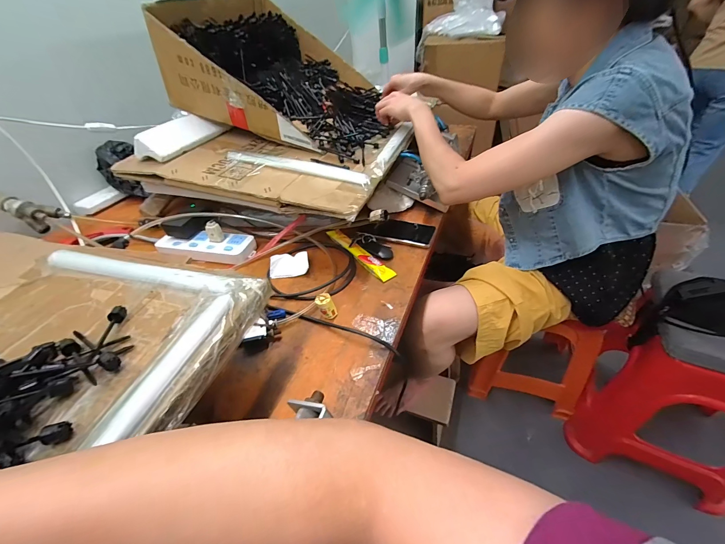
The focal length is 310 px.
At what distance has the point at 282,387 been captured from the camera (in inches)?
16.89

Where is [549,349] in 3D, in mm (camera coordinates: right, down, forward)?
(767, 319, 1283)

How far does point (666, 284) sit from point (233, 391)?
3.519ft

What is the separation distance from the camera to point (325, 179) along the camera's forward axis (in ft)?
2.01

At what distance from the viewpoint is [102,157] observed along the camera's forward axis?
0.83 meters

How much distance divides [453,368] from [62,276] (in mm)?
1127

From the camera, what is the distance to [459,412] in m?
1.16

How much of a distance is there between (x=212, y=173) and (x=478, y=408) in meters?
1.13

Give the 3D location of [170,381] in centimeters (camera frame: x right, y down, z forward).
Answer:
(-17.6, 10.0, 28.7)

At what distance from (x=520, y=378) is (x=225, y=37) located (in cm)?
126.1

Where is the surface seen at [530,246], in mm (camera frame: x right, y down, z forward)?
(374, -56, 698)

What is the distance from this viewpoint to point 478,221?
1.02 metres

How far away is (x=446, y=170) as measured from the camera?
0.59m

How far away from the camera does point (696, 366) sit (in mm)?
686

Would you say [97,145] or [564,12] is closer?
[564,12]

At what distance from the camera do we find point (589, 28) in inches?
20.63

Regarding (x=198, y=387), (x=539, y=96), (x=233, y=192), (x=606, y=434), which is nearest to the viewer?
(x=198, y=387)

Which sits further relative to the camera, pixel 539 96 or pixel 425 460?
pixel 539 96

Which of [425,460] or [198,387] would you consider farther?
[198,387]

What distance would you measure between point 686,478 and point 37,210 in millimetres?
1677

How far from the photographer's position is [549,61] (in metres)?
0.60

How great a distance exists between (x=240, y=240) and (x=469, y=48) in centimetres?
188.6

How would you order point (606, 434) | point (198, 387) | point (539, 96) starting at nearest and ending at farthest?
point (198, 387) → point (539, 96) → point (606, 434)
